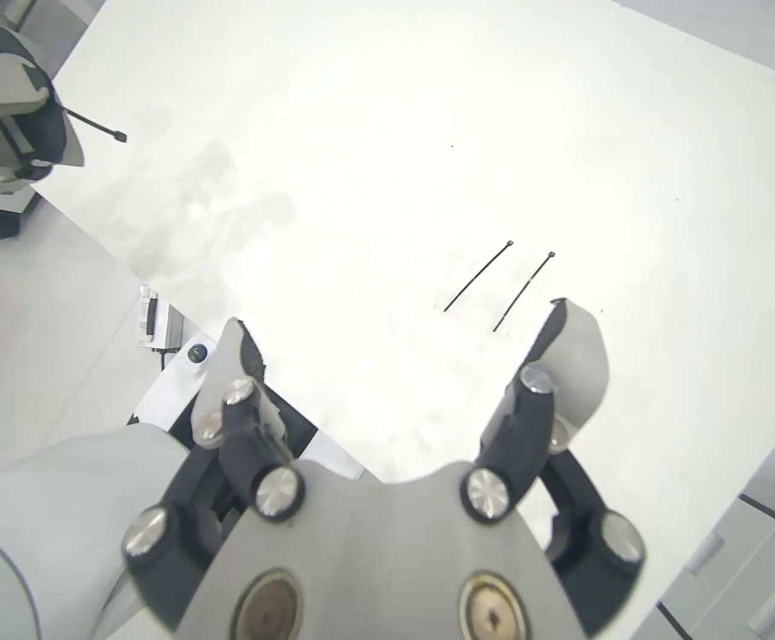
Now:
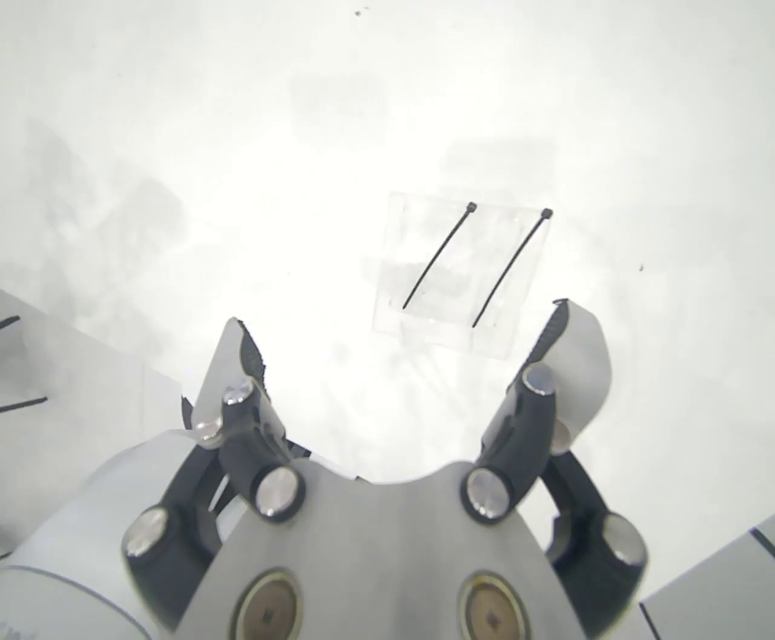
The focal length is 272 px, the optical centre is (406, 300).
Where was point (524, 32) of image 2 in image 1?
[541, 170]
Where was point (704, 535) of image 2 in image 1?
[669, 554]
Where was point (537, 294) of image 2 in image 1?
[540, 312]
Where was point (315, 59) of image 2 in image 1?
[426, 155]
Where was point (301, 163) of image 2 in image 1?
[398, 203]
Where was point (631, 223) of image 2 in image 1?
[597, 276]
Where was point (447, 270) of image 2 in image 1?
[482, 287]
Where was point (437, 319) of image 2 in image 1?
[468, 321]
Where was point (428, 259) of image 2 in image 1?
[470, 277]
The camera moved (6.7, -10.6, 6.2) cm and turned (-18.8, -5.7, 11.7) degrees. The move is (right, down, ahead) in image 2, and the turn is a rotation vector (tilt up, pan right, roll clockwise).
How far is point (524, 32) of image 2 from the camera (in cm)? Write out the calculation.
Same point in image 1: (541, 170)
Lens distortion: small
With the camera's turn undone = (541, 170) rotated by (18.8, 5.7, -11.7) degrees = (572, -22)
Disparity in y = -22 - 32 = -54 px
Pixels from centre = -22 - 300 = -322 px
Depth = (focal length * move down - pixels from centre * move ahead) / disparity = (272 * (-10.6) - (-322) * 6.2) / (-54) = (-2883.2 - (-1996.4)) / (-54) = -886.8 / (-54) = 16.4 cm
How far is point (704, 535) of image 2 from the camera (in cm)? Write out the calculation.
Same point in image 1: (669, 554)
Lens distortion: small
With the camera's turn undone = (669, 554) rotated by (18.8, 5.7, -11.7) degrees = (703, 388)
Disparity in y = 388 - 535 = -147 px
Pixels from centre = 388 - 300 = 88 px
Depth = (focal length * move down - pixels from centre * move ahead) / disparity = (272 * (-10.6) - 88 * 6.2) / (-147) = (-2883.2 - 545.6) / (-147) = -3428.8 / (-147) = 23.3 cm
